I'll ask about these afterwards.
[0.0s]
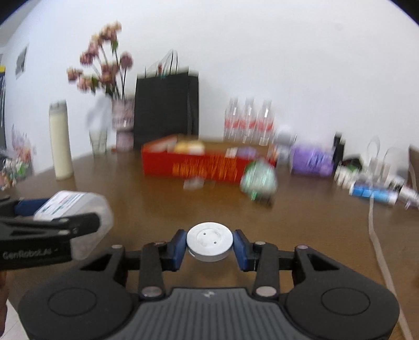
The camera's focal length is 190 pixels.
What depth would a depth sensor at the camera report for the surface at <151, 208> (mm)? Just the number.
326

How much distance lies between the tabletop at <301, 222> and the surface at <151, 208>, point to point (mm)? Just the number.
255

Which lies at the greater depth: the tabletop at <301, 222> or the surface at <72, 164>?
surface at <72, 164>

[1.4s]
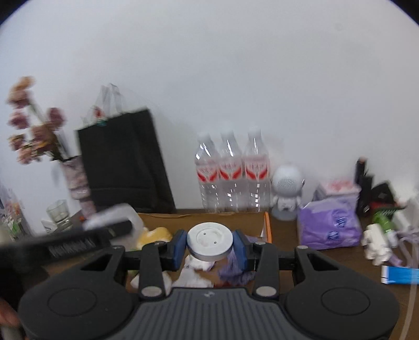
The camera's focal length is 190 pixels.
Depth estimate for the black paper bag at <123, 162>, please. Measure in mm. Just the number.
467

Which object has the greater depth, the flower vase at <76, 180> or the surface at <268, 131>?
flower vase at <76, 180>

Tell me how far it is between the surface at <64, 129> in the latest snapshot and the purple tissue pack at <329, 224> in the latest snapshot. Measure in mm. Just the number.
946

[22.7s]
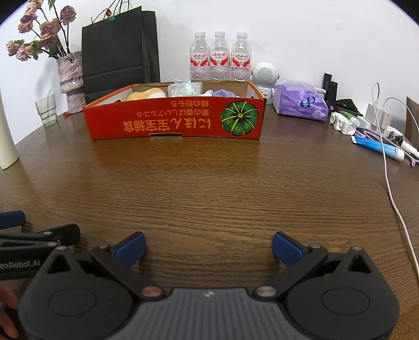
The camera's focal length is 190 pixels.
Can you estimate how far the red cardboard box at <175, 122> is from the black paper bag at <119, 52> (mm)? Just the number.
387

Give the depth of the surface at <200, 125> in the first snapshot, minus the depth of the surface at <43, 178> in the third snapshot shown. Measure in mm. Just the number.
546

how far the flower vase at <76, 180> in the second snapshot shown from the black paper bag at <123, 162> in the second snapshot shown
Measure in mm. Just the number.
244

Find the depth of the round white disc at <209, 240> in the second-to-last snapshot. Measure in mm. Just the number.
131

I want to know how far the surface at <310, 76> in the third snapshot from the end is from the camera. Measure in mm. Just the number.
580

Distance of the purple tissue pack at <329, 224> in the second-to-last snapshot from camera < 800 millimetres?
Yes.

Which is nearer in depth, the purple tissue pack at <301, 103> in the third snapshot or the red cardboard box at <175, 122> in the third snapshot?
red cardboard box

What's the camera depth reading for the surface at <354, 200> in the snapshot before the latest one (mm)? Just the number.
383

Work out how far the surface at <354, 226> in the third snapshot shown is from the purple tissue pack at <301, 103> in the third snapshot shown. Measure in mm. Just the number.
349

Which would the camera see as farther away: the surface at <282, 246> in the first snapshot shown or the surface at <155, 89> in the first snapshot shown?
surface at <155, 89> in the first snapshot shown

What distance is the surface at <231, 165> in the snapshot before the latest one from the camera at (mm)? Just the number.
464

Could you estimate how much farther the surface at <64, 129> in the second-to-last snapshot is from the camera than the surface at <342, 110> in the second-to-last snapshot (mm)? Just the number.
240

